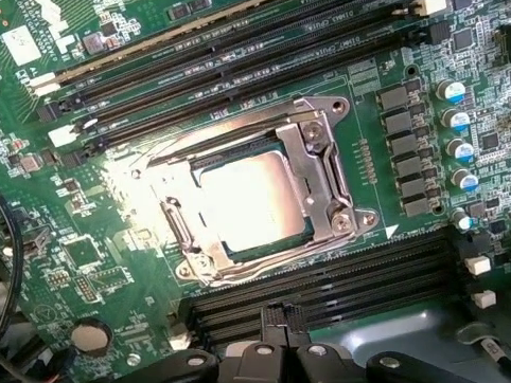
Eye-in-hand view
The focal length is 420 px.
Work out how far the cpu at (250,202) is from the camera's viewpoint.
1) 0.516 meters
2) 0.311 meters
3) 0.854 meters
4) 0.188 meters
4
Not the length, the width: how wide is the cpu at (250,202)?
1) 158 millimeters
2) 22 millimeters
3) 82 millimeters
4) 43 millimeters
4
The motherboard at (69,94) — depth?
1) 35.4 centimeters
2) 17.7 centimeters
2
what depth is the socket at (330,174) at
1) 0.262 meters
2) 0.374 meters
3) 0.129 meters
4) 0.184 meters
4
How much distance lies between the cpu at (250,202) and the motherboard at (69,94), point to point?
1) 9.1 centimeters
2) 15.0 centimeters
1
